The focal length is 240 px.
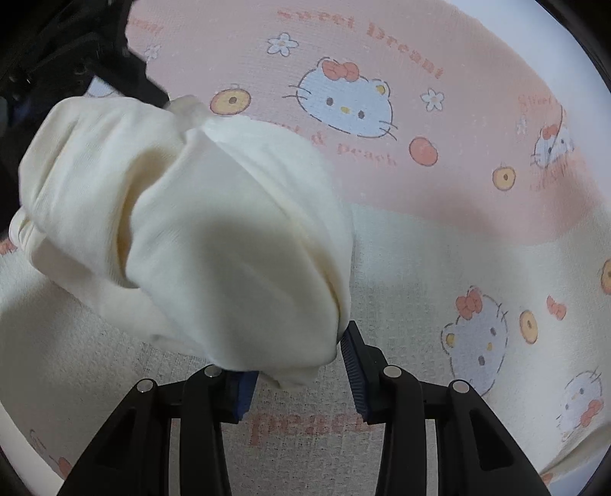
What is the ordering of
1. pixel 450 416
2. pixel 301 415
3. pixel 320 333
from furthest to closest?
pixel 301 415 → pixel 320 333 → pixel 450 416

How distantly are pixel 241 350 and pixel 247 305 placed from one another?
1.7 centimetres

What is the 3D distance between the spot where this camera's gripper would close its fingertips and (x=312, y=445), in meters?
0.099

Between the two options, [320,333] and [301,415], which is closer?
[320,333]

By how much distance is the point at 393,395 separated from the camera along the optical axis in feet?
0.211

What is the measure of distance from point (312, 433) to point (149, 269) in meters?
0.155

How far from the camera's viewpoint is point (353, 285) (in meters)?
0.217

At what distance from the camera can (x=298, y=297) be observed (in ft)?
0.274

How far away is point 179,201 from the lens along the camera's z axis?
0.205 feet

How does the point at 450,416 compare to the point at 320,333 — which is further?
the point at 320,333

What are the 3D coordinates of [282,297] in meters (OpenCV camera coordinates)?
(-0.008, 0.013, 0.081)

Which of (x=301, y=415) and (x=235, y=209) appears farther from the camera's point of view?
(x=301, y=415)

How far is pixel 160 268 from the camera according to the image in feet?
0.207

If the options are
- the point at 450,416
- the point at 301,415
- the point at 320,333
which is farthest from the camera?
the point at 301,415

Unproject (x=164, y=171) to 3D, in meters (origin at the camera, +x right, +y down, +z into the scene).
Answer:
(-0.048, -0.030, 0.065)

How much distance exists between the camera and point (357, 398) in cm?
7.3

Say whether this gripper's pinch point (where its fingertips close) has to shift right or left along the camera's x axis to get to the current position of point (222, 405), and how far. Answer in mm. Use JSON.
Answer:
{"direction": "left", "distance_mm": 28}

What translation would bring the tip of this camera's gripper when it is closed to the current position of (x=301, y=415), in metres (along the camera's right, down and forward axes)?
(-0.004, 0.077, 0.015)

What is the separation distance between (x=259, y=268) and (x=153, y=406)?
60 mm

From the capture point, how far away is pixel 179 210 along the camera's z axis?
0.062 meters

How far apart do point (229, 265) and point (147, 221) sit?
0.031 meters

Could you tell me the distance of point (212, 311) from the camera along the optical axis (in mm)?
70

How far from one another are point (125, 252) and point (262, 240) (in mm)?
50

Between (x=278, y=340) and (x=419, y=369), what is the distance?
0.553 ft

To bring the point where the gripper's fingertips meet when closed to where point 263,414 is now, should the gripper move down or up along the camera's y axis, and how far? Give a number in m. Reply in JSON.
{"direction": "down", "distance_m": 0.075}

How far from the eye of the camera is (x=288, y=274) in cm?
8.0

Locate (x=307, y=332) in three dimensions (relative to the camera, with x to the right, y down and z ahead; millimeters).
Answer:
(1, 28, 87)
